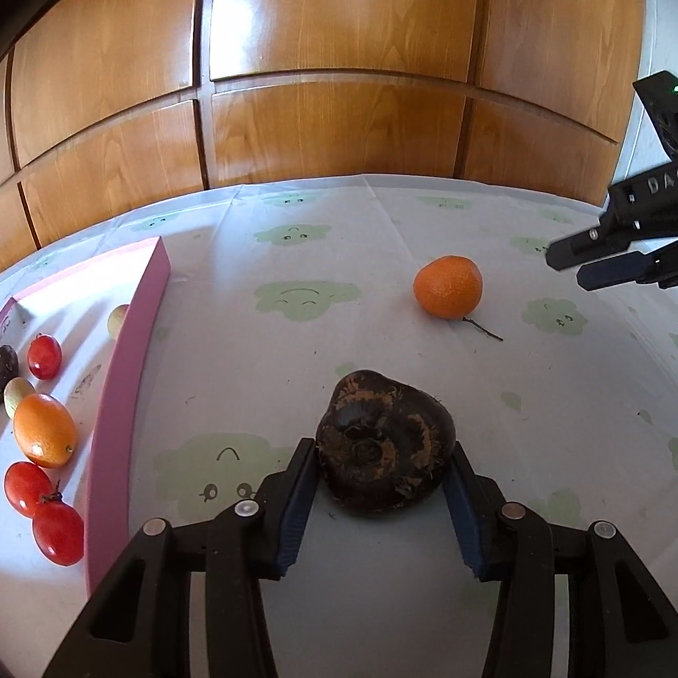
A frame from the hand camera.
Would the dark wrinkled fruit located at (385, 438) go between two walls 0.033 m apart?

No.

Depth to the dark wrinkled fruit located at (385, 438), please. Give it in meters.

0.099 m.

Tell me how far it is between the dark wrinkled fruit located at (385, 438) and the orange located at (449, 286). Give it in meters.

0.105 m.

